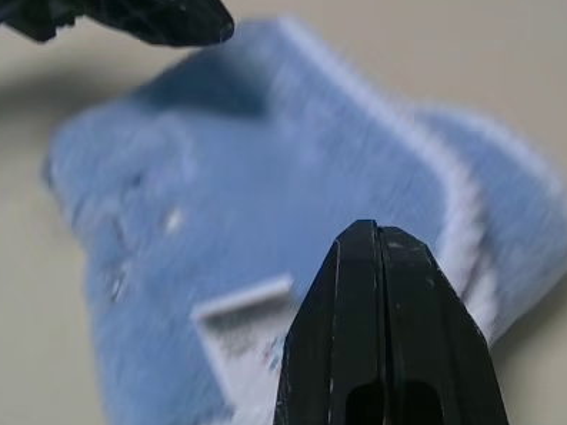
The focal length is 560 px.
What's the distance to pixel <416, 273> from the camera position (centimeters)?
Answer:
10.1 cm from the camera.
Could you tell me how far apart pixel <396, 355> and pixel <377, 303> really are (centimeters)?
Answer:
Approximately 1.3 cm.
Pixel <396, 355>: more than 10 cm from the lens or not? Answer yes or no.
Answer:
No.
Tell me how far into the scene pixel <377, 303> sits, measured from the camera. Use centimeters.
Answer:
Approximately 9.5 cm.
